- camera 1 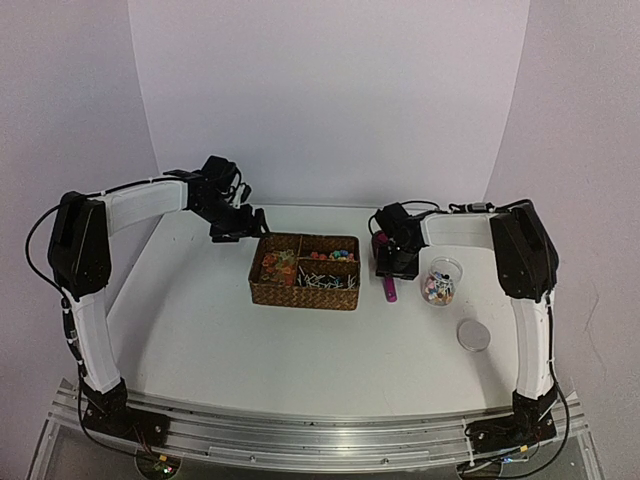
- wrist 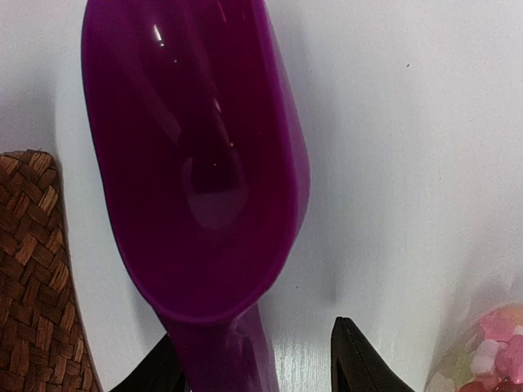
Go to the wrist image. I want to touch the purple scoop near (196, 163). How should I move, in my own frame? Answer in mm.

left 21; up 54; forward 37

